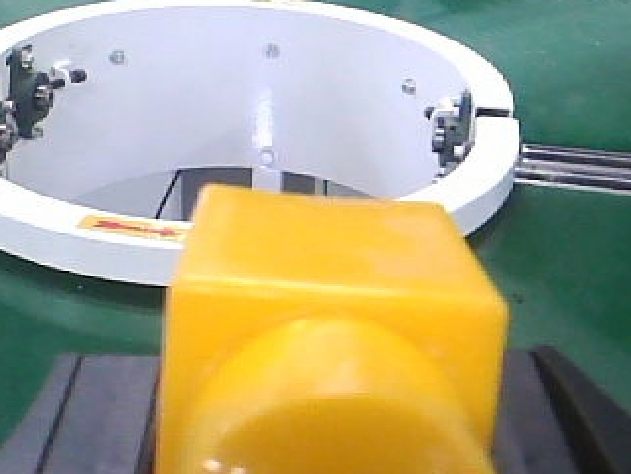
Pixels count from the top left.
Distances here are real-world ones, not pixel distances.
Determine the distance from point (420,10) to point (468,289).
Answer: 1.321m
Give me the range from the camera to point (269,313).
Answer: 0.096m
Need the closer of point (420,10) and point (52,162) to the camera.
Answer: Point (52,162)
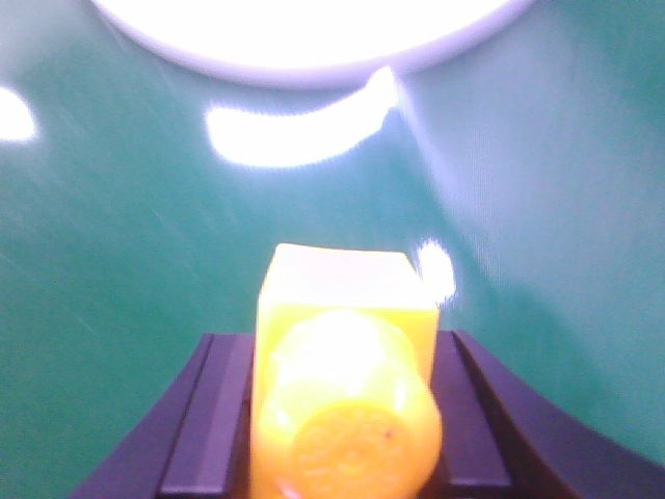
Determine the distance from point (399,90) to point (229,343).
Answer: 0.385m
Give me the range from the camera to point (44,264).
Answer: 0.407m
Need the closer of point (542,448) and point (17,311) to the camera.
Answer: Point (542,448)
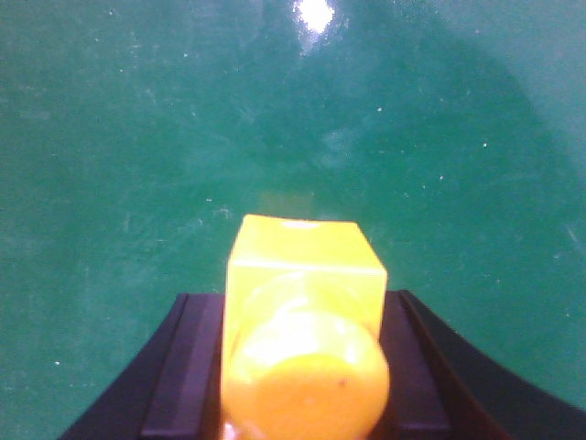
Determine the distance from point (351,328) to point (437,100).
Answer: 0.139m
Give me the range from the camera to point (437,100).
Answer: 0.193m
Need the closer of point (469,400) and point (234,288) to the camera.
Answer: Point (469,400)
